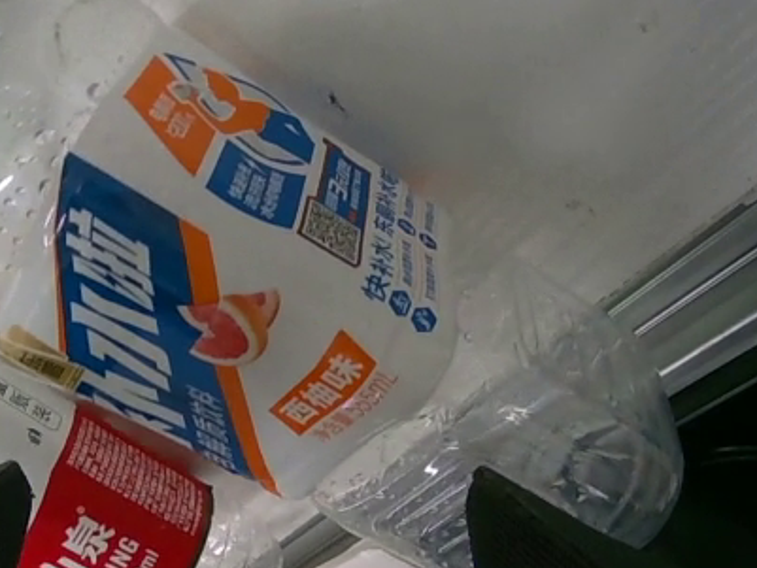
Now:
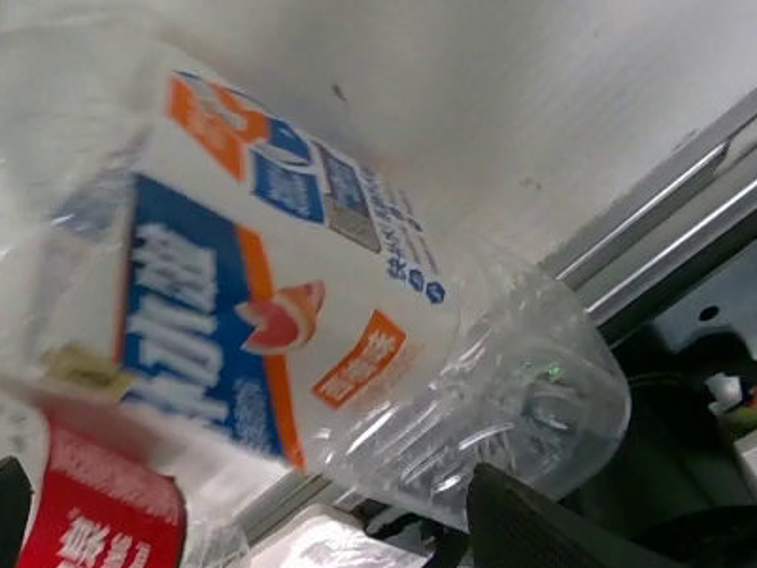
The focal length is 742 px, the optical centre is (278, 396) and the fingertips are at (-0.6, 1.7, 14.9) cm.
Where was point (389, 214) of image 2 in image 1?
[395, 226]
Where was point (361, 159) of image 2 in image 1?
[388, 164]
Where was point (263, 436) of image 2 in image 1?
[227, 452]
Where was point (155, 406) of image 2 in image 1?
[111, 402]
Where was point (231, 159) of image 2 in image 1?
[191, 149]
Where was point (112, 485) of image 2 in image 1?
[130, 487]
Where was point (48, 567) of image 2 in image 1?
[51, 557]
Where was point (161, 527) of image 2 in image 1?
[176, 535]
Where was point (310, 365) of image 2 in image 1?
[266, 382]
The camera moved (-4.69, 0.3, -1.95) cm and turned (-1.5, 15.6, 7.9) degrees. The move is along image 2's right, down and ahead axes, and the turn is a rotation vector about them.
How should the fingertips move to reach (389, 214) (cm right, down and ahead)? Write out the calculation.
Match in image 1: (395, 226)
Lens distortion: small
Corrected for the turn = (395, 226) rotated by (1.5, -15.6, -7.9) degrees = (166, 205)
Disparity in x = 166 − 389 = -223 px
Pixels from centre = 166 − 278 = -112 px
Depth = (focal length × move right − pixels from centre × move ahead) ÷ disparity = (742 × (-4.69) − (-112) × (-1.95)) ÷ (-223) = (-3479.98 − 218.4) ÷ (-223) = -3698.38 ÷ (-223) = 16.6 cm
Right of the camera = (x − centre x) × depth ÷ focal length = (389 − 278) × 16.6 ÷ 742 = 2.5 cm
Down from the camera = (y − centre y) × depth ÷ focal length = (214 − 396) × 16.6 ÷ 742 = -4.1 cm
From the fingertips = (right, down, depth) − fingertips = (2.5, -4.1, 16.6) − (-0.6, 1.7, 14.9) = (3.1, -5.8, 1.7) cm
Between the fingers? no
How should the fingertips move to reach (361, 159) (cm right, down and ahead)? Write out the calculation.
Match in image 1: (388, 164)
Lens distortion: small
Corrected for the turn = (388, 164) rotated by (1.5, -15.6, -7.9) degrees = (151, 143)
Disparity in x = 151 − 361 = -210 px
Pixels from centre = 151 − 278 = -127 px
Depth = (focal length × move right − pixels from centre × move ahead) ÷ disparity = (742 × (-4.69) − (-127) × (-1.95)) ÷ (-210) = (-3479.98 − 247.65) ÷ (-210) = -3727.63 ÷ (-210) = 17.8 cm
Right of the camera = (x − centre x) × depth ÷ focal length = (361 − 278) × 17.8 ÷ 742 = 2.0 cm
Down from the camera = (y − centre y) × depth ÷ focal length = (159 − 396) × 17.8 ÷ 742 = -5.7 cm
From the fingertips = (right, down, depth) − fingertips = (2.0, -5.7, 17.8) − (-0.6, 1.7, 14.9) = (2.6, -7.4, 2.9) cm
Between the fingers? no
